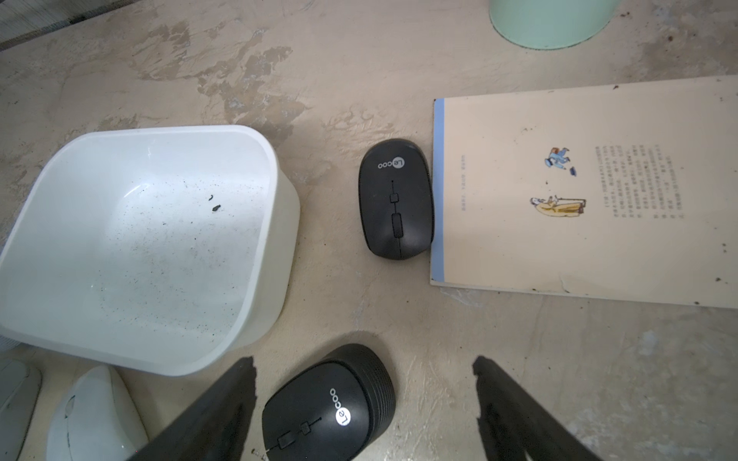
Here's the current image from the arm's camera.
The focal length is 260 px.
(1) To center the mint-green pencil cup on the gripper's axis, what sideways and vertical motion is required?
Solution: Right 15.1 centimeters, up 13.5 centimeters
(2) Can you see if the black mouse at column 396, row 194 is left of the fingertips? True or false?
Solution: False
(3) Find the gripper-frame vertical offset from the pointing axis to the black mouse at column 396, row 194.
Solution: Up 2.1 centimeters
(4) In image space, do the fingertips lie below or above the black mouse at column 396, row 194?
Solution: Below
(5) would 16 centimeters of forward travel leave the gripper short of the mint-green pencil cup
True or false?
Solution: True
